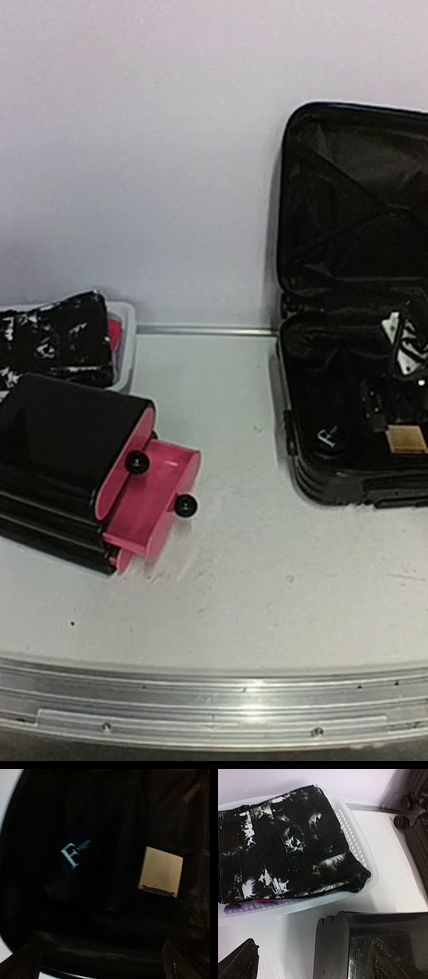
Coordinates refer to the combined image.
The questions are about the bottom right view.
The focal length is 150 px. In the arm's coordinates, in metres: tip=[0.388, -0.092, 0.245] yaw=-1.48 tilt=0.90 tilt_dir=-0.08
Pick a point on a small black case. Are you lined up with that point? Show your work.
Small black case: at (388, 940)
Where the gripper would land, going straight down: (292, 940)
Error right in the picture: about 0.102 m
Error up in the picture: about -0.002 m
Picture right, in the arm's axes = (cos(yaw), sin(yaw)) = (cos(-1.48), sin(-1.48)) = (0.091, -0.996)
Picture up, in the arm's axes = (-sin(yaw), cos(yaw)) = (0.996, 0.091)
Move = error right * picture right + error up * picture up = 0.102 * (0.091, -0.996) + (-0.002) * (0.996, 0.091) = (0.007, -0.102) m
Goal = tip + move = (0.388, -0.092) + (0.007, -0.102) = (0.395, -0.194) m
Distance to move = sqrt(0.007^2 + (-0.102)^2) = 0.102 m
Lined up (within 0.02 m)? 0.102 >= 0.02, so no
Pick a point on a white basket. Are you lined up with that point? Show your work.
White basket: at (362, 847)
Where the gripper would land, going straight down: (292, 940)
Error right in the picture: about 0.131 m
Error up in the picture: about 0.185 m
Picture right, in the arm's axes = (cos(yaw), sin(yaw)) = (cos(-1.48), sin(-1.48)) = (0.091, -0.996)
Picture up, in the arm's axes = (-sin(yaw), cos(yaw)) = (0.996, 0.091)
Move = error right * picture right + error up * picture up = 0.131 * (0.091, -0.996) + 0.185 * (0.996, 0.091) = (0.196, -0.114) m
Goal = tip + move = (0.388, -0.092) + (0.196, -0.114) = (0.584, -0.206) m
Distance to move = sqrt(0.196^2 + (-0.114)^2) = 0.227 m
Lined up (within 0.02 m)? 0.227 >= 0.02, so no
